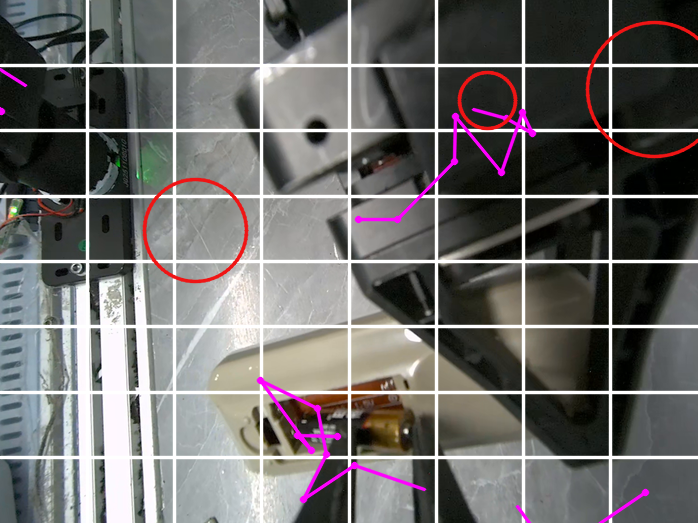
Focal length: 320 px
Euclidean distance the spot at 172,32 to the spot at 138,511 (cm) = 42.5
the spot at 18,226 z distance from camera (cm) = 31.0
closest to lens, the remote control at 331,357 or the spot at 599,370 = spot at 599,370
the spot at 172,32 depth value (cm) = 35.2
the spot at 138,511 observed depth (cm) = 28.6
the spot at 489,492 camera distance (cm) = 26.3
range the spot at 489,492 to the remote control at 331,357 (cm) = 25.8
